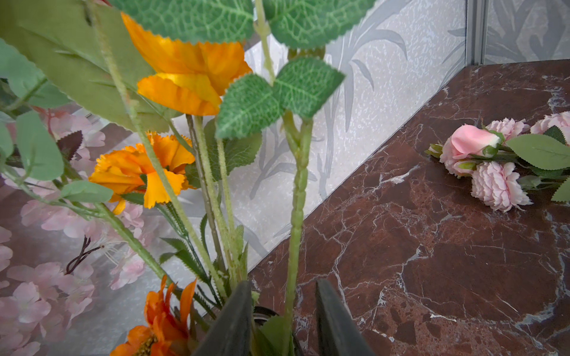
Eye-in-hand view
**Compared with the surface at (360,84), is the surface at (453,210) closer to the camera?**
Yes.

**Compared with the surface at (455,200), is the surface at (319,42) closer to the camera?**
Yes.

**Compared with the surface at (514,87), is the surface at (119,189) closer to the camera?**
Yes.

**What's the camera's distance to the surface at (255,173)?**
16.7 inches.

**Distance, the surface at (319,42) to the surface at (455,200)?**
16.3 inches.

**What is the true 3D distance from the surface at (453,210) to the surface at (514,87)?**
13.9 inches.

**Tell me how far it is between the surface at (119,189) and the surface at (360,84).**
19.6 inches.

